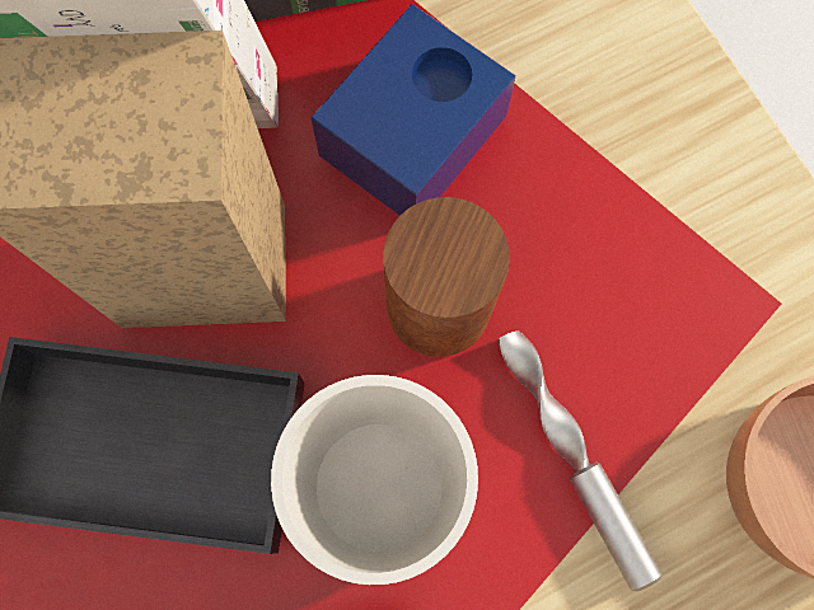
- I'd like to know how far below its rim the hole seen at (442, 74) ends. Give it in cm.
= 0.9
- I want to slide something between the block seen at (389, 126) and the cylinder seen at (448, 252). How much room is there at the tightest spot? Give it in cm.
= 1.4
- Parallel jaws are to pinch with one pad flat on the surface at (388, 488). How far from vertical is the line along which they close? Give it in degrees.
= 0
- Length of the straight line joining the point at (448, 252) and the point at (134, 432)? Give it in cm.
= 14.2
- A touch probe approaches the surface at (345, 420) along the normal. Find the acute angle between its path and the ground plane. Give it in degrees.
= 9
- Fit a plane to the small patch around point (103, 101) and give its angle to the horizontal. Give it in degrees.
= 0
